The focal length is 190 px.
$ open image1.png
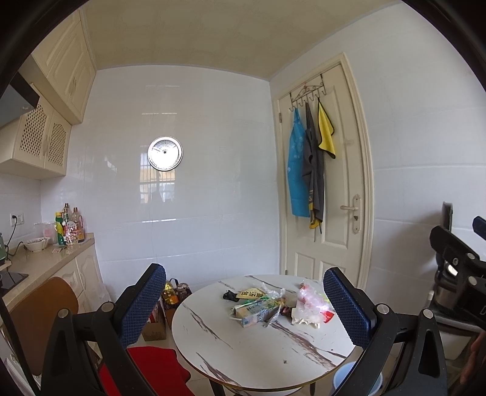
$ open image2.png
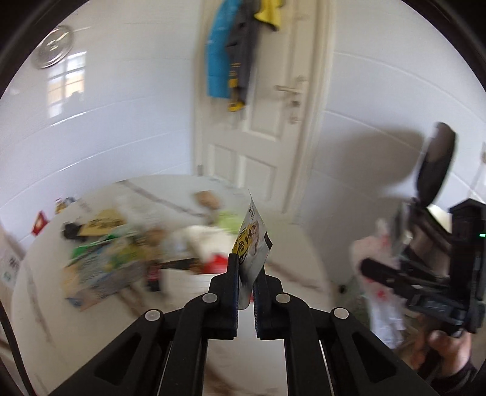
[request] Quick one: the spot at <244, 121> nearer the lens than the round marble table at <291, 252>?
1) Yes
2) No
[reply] 2
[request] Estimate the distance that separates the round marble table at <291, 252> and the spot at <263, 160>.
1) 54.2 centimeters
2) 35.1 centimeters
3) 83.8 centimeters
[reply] 3
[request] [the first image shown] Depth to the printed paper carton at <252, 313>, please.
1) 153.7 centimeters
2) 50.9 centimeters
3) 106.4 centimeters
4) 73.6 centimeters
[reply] 2
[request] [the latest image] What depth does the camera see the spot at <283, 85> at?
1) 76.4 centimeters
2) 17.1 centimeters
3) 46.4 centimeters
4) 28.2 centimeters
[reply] 1
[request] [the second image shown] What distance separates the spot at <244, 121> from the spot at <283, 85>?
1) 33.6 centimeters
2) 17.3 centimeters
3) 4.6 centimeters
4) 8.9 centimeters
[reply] 1
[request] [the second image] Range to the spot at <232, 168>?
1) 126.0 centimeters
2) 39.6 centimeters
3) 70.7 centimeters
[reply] 1
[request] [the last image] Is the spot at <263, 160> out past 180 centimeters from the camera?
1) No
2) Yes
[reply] 1
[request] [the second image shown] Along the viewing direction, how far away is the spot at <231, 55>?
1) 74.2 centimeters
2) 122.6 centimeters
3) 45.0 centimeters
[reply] 1
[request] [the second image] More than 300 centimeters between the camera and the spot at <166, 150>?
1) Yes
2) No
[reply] 2
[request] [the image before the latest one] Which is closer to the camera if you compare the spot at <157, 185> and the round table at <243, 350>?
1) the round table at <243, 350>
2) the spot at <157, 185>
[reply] 1
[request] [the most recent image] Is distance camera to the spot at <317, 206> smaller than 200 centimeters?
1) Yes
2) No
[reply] 1
